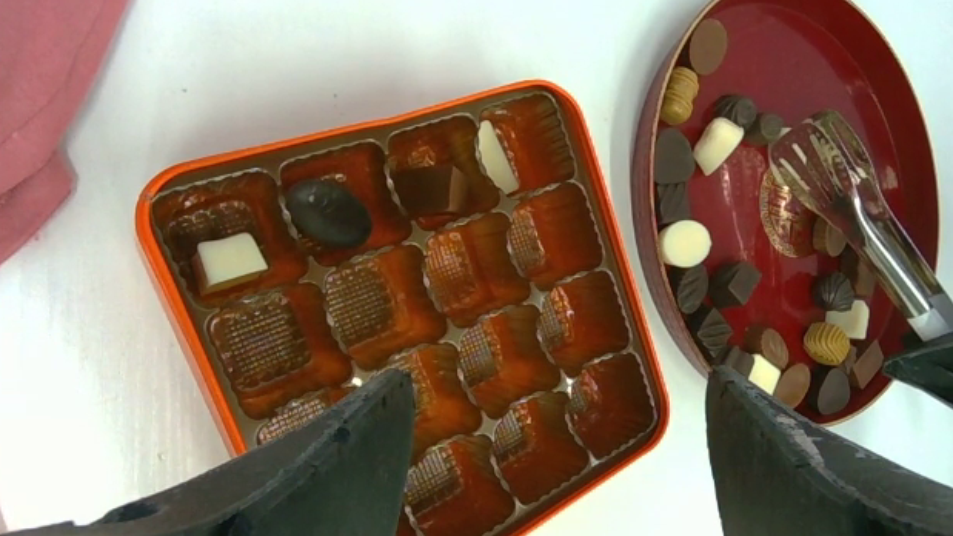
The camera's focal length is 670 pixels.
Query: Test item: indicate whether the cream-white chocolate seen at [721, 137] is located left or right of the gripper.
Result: right
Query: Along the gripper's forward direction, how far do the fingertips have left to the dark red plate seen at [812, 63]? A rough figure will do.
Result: 36 centimeters
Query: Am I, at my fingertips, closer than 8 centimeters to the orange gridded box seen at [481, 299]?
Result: no
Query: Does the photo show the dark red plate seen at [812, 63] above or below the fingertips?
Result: above
